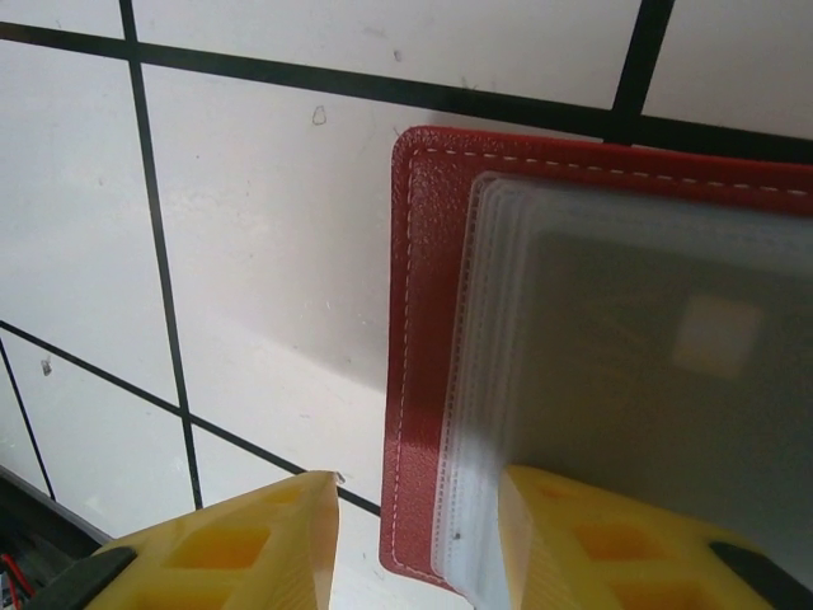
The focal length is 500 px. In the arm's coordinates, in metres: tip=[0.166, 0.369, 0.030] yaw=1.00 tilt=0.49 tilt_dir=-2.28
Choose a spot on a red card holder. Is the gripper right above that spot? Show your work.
Red card holder: at (438, 162)
Going straight down, the gripper lands at: (443, 457)
Error right in the picture ≈ -0.001 m
Error up in the picture ≈ 0.057 m
Picture right, in the arm's axes = (cos(yaw), sin(yaw)) = (cos(1.00), sin(1.00)) = (0.540, 0.841)
Picture up, in the arm's axes = (-sin(yaw), cos(yaw)) = (-0.841, 0.540)
Move = error right · picture right + error up · picture up = -0.001 · (0.540, 0.841) + 0.057 · (-0.841, 0.540) = (-0.048, 0.030) m
New position = tip + move = (0.166, 0.369) + (-0.048, 0.030) = (0.118, 0.399) m
Distance to move = √((-0.048)² + 0.030²) = 0.057 m
Lined up (within 0.02 m)? 0.057 ≥ 0.02, so no
